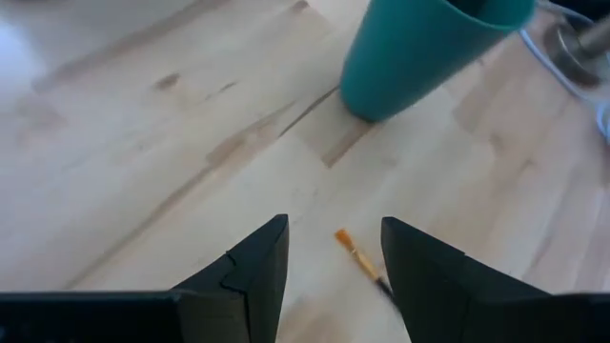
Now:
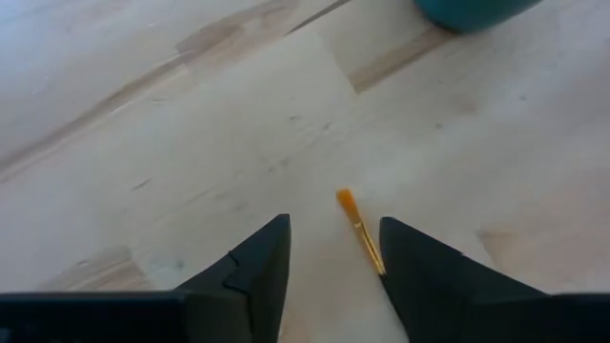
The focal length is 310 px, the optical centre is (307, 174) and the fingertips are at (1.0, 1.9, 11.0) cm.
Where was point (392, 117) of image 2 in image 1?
[353, 179]
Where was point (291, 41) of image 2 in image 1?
[279, 143]
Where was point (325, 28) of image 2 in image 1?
[298, 132]
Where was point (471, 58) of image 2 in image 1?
[385, 135]
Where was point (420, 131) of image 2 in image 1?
[371, 184]
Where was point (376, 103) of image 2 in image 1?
[341, 172]
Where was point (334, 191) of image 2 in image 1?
[333, 232]
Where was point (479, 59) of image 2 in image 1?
[390, 135]
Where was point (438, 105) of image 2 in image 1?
[376, 166]
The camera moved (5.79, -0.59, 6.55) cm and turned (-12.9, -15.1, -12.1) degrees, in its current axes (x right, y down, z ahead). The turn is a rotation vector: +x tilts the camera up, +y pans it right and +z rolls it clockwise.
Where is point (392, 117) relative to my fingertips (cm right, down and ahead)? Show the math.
Same point in image 1: (353, 179)
Lens distortion: small
Without the rotation = (353, 179) rotated by (12.9, 15.1, 12.1) degrees = (449, 126)
Shift in x = 449 − 392 = 57 px
Pixels from centre = 449 − 307 = 142 px
Depth = (focal length × move right − pixels from centre × move ahead) ÷ shift = (310 × 5.79 − 142 × 6.55) ÷ 57 = (1794.9 − 930.1) ÷ 57 = 864.8 ÷ 57 = 15.2 cm
Right of the camera = (x − centre x) × depth ÷ focal length = (392 − 307) × 15.2 ÷ 310 = 4.2 cm
Down from the camera = (y − centre y) × depth ÷ focal length = (117 − 174) × 15.2 ÷ 310 = -2.8 cm
From the fingertips = (right, down, depth) − fingertips = (4.2, -2.8, 15.2) − (1.0, 1.9, 11.0) = (3.2, -4.7, 4.2) cm
Between the fingers? no
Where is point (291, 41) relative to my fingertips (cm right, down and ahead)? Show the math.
Same point in image 1: (279, 143)
Lens distortion: small
Without the rotation = (279, 143) rotated by (12.9, 15.1, 12.1) degrees = (377, 72)
Shift in x = 377 − 291 = 86 px
Pixels from centre = 377 − 307 = 70 px
Depth = (focal length × move right − pixels from centre × move ahead) ÷ shift = (310 × 5.79 − 70 × 6.55) ÷ 86 = (1794.9 − 458.5) ÷ 86 = 1336.4 ÷ 86 = 15.5 cm
Right of the camera = (x − centre x) × depth ÷ focal length = (291 − 307) × 15.5 ÷ 310 = -0.8 cm
Down from the camera = (y − centre y) × depth ÷ focal length = (41 − 174) × 15.5 ÷ 310 = -6.7 cm
From the fingertips = (right, down, depth) − fingertips = (-0.8, -6.7, 15.5) − (1.0, 1.9, 11.0) = (-1.8, -8.6, 4.5) cm
Between the fingers? no
